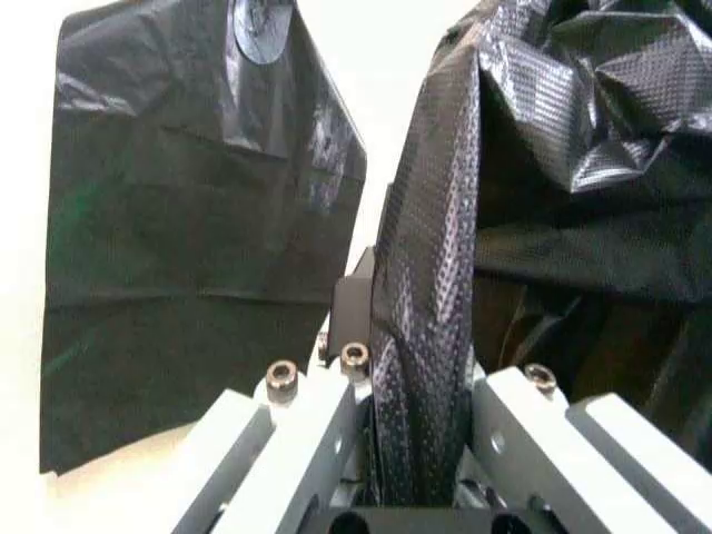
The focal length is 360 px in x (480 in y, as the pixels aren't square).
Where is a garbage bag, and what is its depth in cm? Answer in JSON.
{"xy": [208, 156], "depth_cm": 33.6}
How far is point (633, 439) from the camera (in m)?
0.068
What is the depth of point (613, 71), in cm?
10.0
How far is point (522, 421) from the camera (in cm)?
6.9
